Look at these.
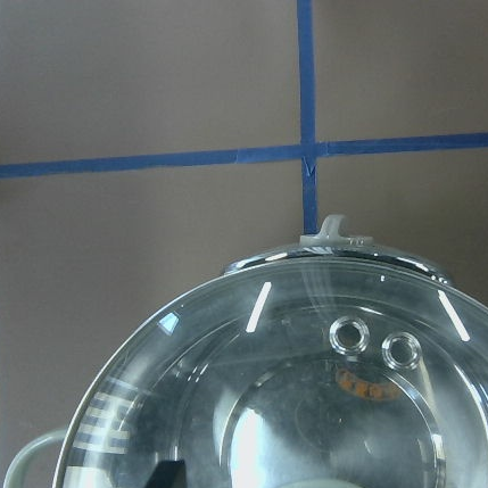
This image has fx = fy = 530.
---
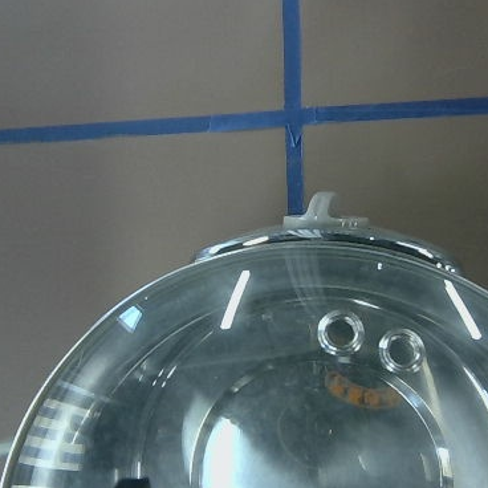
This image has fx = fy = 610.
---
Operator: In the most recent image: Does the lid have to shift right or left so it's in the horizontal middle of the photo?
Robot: left
